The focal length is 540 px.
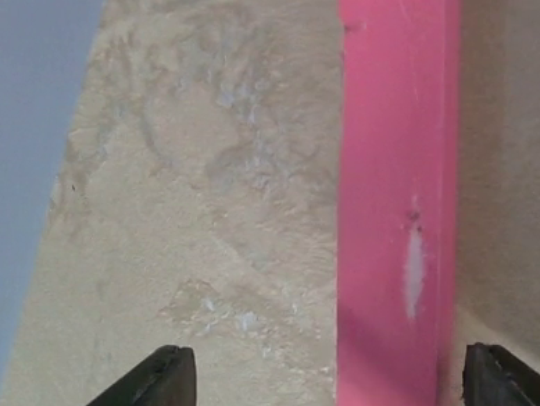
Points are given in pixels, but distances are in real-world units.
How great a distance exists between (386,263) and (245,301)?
52 millimetres

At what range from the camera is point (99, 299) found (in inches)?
7.11

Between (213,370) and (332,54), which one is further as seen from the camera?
(213,370)

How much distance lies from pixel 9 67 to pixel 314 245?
0.14m

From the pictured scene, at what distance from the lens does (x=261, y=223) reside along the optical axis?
13.7 cm

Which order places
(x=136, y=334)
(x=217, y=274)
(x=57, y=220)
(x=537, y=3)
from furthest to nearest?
(x=57, y=220)
(x=136, y=334)
(x=217, y=274)
(x=537, y=3)

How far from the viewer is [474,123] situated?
10.2cm

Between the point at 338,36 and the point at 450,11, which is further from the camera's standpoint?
the point at 338,36

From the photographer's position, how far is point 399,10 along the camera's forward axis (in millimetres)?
98

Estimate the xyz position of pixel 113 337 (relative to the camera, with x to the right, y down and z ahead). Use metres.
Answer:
(-0.049, 0.042, 0.178)

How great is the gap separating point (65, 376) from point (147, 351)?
4.7 cm

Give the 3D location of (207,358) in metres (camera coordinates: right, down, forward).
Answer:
(-0.017, 0.043, 0.153)

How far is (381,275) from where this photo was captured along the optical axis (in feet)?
0.34

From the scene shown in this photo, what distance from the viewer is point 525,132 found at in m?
0.10

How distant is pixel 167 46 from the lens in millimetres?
151

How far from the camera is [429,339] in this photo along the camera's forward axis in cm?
9.9

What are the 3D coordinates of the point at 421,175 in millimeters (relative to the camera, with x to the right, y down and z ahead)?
(28, -5, 97)

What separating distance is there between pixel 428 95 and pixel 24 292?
0.570 feet

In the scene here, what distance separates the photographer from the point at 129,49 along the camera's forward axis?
161 mm

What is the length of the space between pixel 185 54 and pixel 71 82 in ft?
0.17

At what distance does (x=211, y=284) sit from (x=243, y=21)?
69mm

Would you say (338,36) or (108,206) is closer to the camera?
(338,36)

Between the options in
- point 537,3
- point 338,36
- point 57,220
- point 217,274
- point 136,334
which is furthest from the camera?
point 57,220
